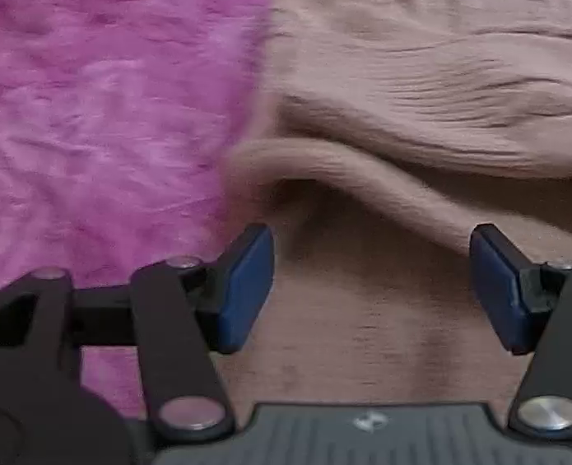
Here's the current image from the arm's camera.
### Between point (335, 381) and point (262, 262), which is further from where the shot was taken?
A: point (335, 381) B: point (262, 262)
A

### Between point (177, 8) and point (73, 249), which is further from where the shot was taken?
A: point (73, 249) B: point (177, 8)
B

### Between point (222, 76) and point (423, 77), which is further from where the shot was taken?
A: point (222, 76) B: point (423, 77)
A

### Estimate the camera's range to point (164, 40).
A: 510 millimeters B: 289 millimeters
B

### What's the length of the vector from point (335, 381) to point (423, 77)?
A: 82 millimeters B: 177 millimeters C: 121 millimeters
C

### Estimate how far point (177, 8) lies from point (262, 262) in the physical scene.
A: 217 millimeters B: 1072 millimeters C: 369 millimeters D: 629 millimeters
A

